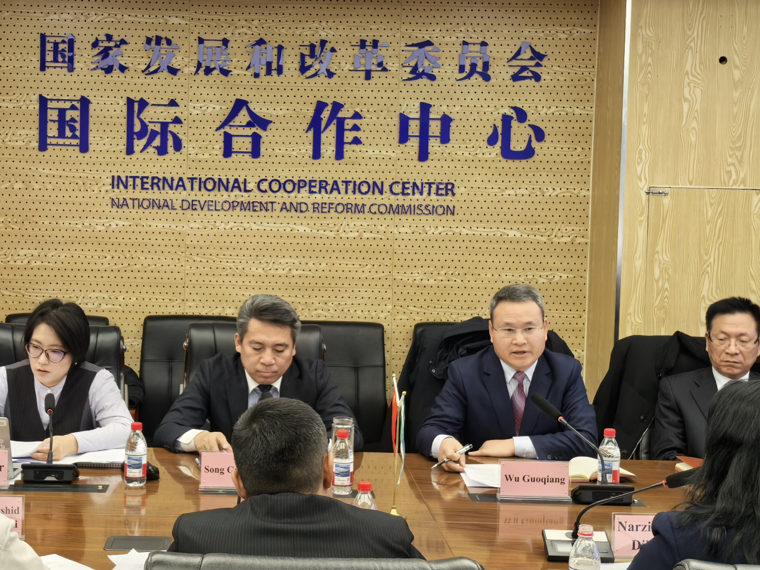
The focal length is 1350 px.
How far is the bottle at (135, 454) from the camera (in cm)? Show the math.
Endpoints: (136, 420), (135, 487)
Physical size ≈ 19.7 cm
Apparent size = √((136 - 135)² + (487 - 420)²) = 67 px
Distance = focal length × physical size / apparent size = 1350 × 19.7 / 67 = 396.9 cm
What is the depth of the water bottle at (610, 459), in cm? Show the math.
Endpoints: (608, 427), (610, 484)
Physical size ≈ 16.3 cm
Apparent size = √((610 - 608)² + (484 - 427)²) = 57 px
Distance = focal length × physical size / apparent size = 1350 × 16.3 / 57 = 386.1 cm
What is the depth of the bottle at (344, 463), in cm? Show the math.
Endpoints: (344, 419), (340, 497)
Physical size ≈ 22.5 cm
Apparent size = √((344 - 340)² + (497 - 419)²) = 78 px
Distance = focal length × physical size / apparent size = 1350 × 22.5 / 78 = 389.4 cm
